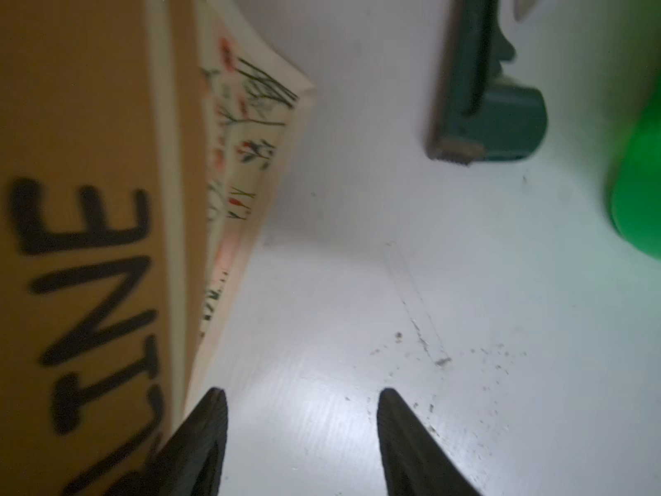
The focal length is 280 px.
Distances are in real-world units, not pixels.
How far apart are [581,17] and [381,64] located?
0.411ft

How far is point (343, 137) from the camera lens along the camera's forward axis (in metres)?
0.195

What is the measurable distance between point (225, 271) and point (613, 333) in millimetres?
260

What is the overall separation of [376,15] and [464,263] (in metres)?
0.172

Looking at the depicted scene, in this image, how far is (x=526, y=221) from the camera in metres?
0.198

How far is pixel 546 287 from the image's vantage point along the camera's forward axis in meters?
0.199

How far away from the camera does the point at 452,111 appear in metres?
0.177

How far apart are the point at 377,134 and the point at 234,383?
0.194m

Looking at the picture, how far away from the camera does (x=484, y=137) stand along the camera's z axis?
0.579ft

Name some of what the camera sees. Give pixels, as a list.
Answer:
- canvas tote (57, 257)

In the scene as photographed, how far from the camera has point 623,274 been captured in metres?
0.201

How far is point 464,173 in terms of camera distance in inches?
7.76

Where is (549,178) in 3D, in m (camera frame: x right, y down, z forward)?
(0.143, -0.043, 0.198)

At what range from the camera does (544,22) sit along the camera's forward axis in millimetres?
193

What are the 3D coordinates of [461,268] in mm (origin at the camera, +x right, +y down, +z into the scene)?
(87, 13, 198)
